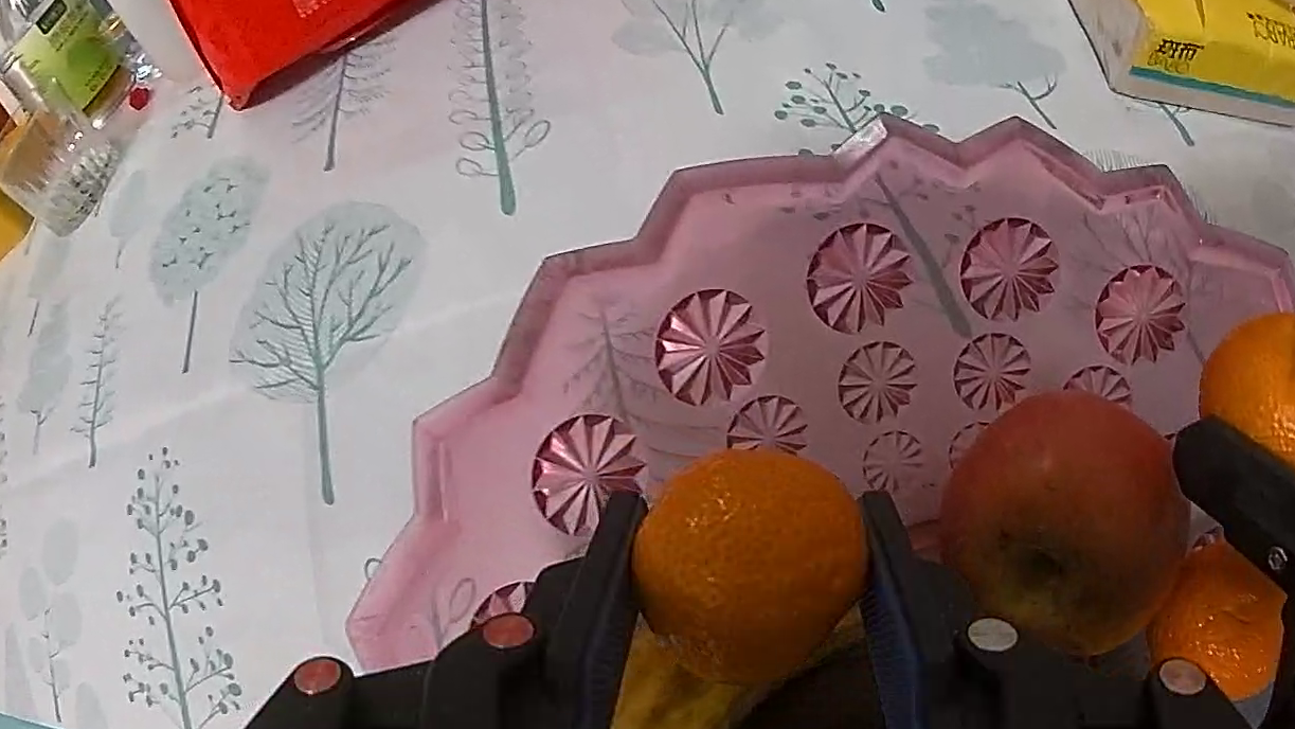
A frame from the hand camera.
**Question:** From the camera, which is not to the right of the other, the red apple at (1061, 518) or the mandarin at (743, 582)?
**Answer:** the mandarin

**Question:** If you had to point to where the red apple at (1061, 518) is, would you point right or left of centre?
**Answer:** right

